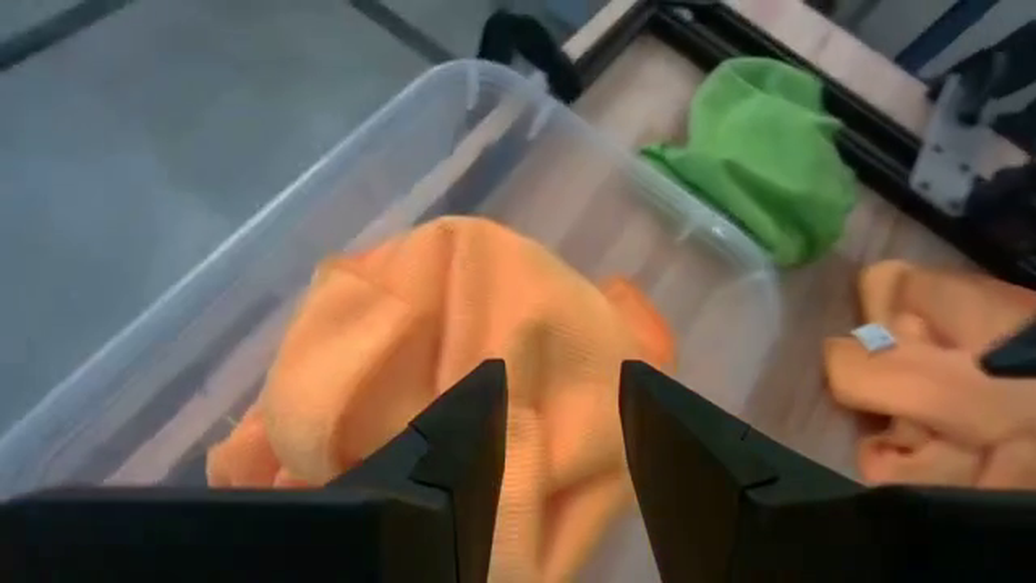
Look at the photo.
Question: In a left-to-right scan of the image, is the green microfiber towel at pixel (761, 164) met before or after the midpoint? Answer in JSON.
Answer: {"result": "after"}

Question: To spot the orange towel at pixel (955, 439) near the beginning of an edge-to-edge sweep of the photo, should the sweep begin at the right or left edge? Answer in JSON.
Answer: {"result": "right"}

